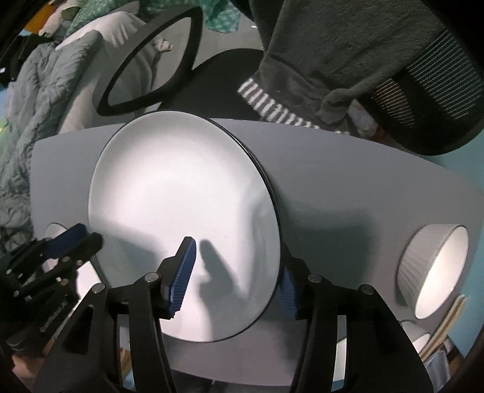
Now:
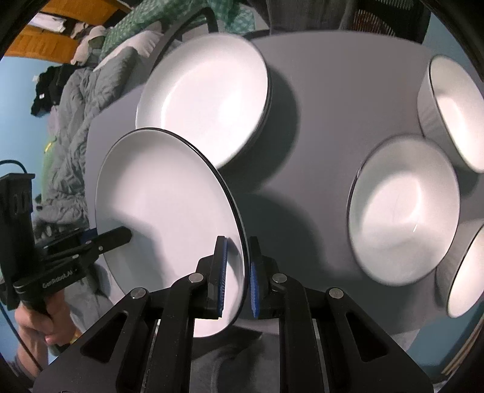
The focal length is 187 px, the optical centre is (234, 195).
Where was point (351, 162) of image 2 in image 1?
hidden
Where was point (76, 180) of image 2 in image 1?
[23, 181]
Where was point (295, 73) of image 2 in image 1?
[302, 202]
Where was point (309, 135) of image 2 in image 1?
hidden
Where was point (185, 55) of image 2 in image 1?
[155, 134]
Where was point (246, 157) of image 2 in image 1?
hidden
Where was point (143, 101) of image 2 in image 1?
[93, 188]
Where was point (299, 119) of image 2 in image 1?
hidden
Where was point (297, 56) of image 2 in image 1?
[313, 177]
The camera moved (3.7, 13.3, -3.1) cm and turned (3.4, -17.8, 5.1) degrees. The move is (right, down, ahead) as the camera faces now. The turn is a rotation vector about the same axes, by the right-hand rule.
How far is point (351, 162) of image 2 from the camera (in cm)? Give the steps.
Match in image 1: hidden, so can't triangulate
Estimated depth ≈ 14.2 cm
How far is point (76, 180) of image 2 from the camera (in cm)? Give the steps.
Match in image 1: (23, 181)
Lens distortion: too large to triangulate
Estimated depth ≈ 71.4 cm
